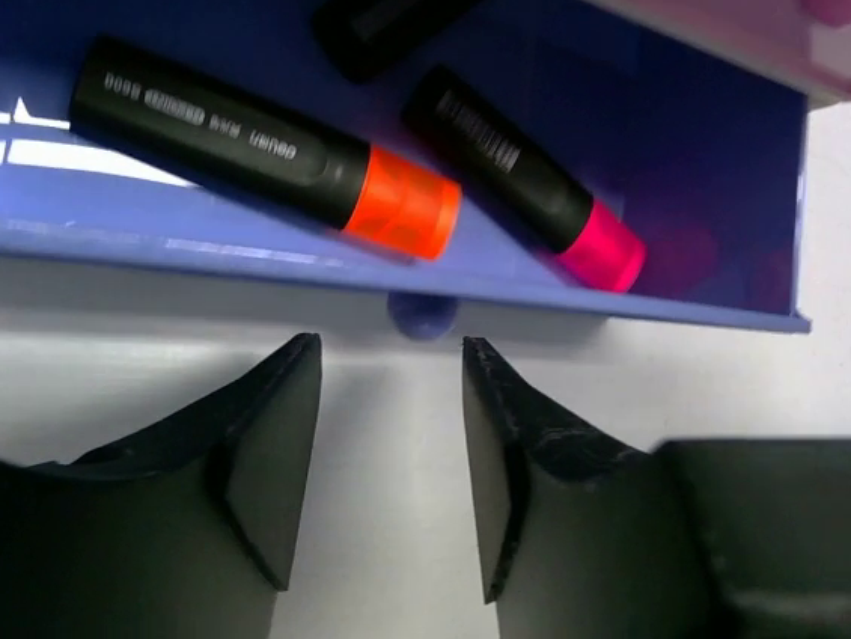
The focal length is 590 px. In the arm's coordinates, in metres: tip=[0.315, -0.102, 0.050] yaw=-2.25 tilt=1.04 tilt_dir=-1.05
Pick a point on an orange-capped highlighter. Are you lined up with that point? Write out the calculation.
Orange-capped highlighter: at (142, 100)
Spot straight below the gripper: (326, 342)
Offset right in the picture ≈ -0.057 m
Offset up in the picture ≈ 0.061 m
Picture right, in the arm's axes = (cos(yaw), sin(yaw)) = (cos(-2.25), sin(-2.25)) = (-0.628, -0.778)
Picture up, in the arm's axes = (-sin(yaw), cos(yaw)) = (0.778, -0.628)
Move = offset right × picture right + offset up × picture up = -0.057 × (-0.628, -0.778) + 0.061 × (0.778, -0.628) = (0.083, 0.006) m
Goal = tip + move = (0.315, -0.102) + (0.083, 0.006) = (0.398, -0.096) m
Length of the move = √(0.083² + 0.006²) = 0.083 m
Lined up (within 0.02 m)? 0.083 ≥ 0.02, so no
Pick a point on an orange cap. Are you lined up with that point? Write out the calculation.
Orange cap: at (407, 210)
Spot straight below the gripper: (326, 342)
Offset right in the picture ≈ 0.016 m
Offset up in the picture ≈ 0.039 m
Picture right, in the arm's axes = (cos(yaw), sin(yaw)) = (cos(-2.25), sin(-2.25)) = (-0.628, -0.778)
Picture up, in the arm's axes = (-sin(yaw), cos(yaw)) = (0.778, -0.628)
Move = offset right × picture right + offset up × picture up = 0.016 × (-0.628, -0.778) + 0.039 × (0.778, -0.628) = (0.020, -0.037) m
Goal = tip + move = (0.315, -0.102) + (0.020, -0.037) = (0.335, -0.139) m
Length of the move = √(0.020² + (-0.037)²) = 0.042 m
Lined up (within 0.02 m)? 0.042 ≥ 0.02, so no
